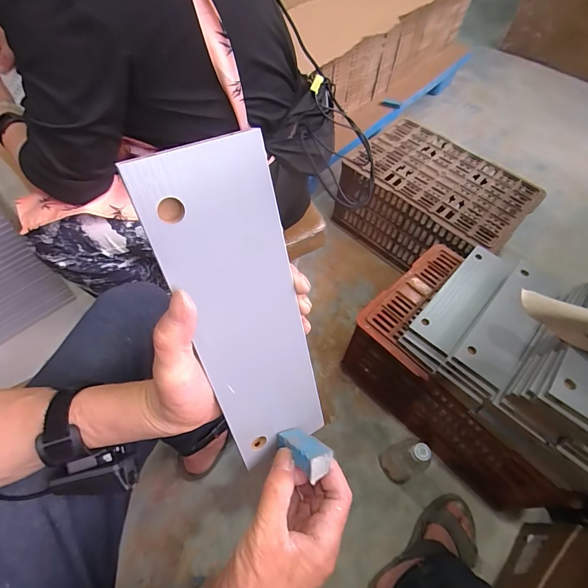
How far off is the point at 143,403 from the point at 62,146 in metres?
0.367

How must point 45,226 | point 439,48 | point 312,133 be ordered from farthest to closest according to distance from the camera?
point 439,48
point 312,133
point 45,226

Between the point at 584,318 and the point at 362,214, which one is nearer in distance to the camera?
the point at 584,318

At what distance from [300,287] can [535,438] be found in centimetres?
47.3

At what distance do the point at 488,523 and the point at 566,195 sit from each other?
40.56 inches

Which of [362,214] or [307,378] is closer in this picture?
[307,378]

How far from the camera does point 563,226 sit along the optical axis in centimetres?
108.2

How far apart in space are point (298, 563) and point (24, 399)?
0.254 m

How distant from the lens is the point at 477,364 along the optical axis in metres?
0.557

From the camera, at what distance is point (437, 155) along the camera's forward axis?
3.132ft

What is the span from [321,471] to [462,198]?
2.589 feet

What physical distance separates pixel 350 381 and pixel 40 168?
71.7cm

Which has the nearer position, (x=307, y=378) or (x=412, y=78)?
(x=307, y=378)

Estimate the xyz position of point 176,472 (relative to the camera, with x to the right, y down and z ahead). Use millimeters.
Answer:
(-247, 377, 747)

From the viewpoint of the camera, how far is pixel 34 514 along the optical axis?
0.321m

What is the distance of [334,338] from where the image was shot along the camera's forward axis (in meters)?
0.931

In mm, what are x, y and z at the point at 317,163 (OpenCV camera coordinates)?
(44, -239, 645)

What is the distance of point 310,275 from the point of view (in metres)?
0.983

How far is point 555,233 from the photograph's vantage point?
106.8 centimetres

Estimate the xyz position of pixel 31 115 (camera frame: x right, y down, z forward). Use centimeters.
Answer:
(-31.4, -21.3, 42.2)

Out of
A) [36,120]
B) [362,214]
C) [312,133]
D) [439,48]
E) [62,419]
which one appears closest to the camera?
[62,419]

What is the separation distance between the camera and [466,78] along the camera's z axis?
58.61 inches

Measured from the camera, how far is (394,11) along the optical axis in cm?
89.3
